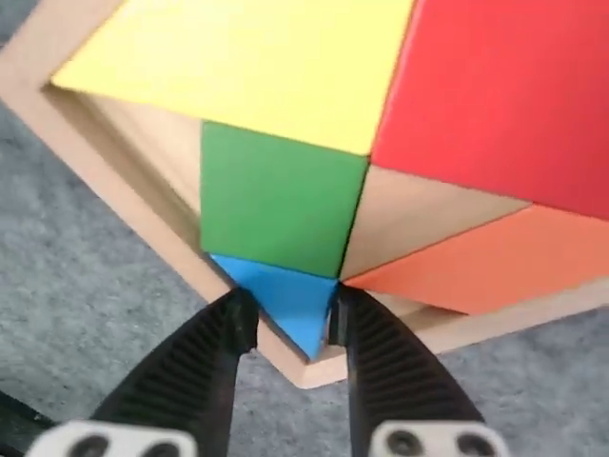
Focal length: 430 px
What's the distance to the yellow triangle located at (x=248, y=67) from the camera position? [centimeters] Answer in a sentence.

From the viewpoint of this photo, the yellow triangle located at (x=248, y=67) is 9.4 cm away.

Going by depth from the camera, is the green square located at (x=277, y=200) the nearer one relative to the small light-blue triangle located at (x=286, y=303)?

yes

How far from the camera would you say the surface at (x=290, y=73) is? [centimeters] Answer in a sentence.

The camera is separated from the surface at (x=290, y=73) by 9.3 cm.

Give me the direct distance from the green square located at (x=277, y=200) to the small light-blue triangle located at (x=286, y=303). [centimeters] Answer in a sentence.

A string stretched from the green square located at (x=277, y=200) to the small light-blue triangle located at (x=286, y=303) would measure 4.0 cm.

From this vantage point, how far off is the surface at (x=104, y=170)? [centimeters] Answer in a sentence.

In camera coordinates, the surface at (x=104, y=170) has a depth of 11.3 cm.

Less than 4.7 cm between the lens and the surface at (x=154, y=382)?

no

